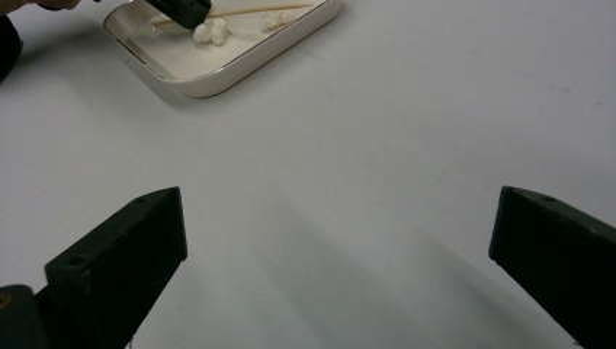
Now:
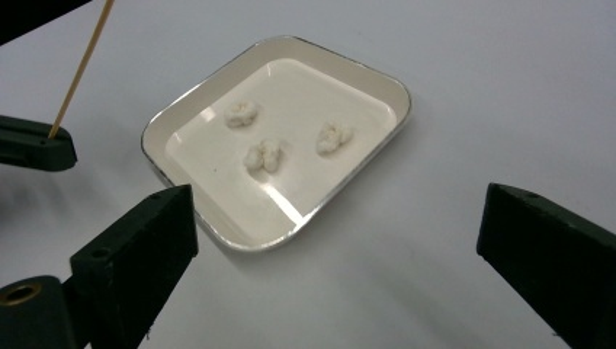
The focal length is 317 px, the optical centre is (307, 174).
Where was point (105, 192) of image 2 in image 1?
[69, 69]
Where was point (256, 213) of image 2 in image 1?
[198, 72]
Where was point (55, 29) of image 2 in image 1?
out of view
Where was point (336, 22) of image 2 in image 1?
out of view
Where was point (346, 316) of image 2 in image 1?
[260, 134]
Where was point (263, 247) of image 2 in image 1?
[193, 78]
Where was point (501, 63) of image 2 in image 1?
out of view
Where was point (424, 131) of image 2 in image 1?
[357, 16]
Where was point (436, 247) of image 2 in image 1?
[347, 88]
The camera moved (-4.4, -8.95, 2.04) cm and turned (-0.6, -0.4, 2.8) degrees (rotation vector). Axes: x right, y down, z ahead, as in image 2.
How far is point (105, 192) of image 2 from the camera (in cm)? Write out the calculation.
Match in image 1: (69, 69)
Lens distortion: small
With the camera's turn undone = (69, 69) rotated by (0.6, 0.4, -2.8) degrees = (67, 78)
Disparity in y = 78 - 192 = -114 px
Pixels from centre = 78 - 174 = -96 px
Depth = (focal length × move down - pixels from centre × move ahead) / disparity = (317 × (-8.95) - (-96) × 2.04) / (-114) = (-2837.15 - (-195.84)) / (-114) = -2641.31 / (-114) = 23.2 cm
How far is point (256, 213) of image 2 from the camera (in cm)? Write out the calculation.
Match in image 1: (198, 72)
Lens distortion: small
With the camera's turn undone = (198, 72) rotated by (0.6, 0.4, -2.8) degrees = (195, 74)
Disparity in y = 74 - 213 = -139 px
Pixels from centre = 74 - 174 = -100 px
Depth = (focal length × move down - pixels from centre × move ahead) / disparity = (317 × (-8.95) - (-100) × 2.04) / (-139) = (-2837.15 - (-204)) / (-139) = -2633.15 / (-139) = 18.9 cm
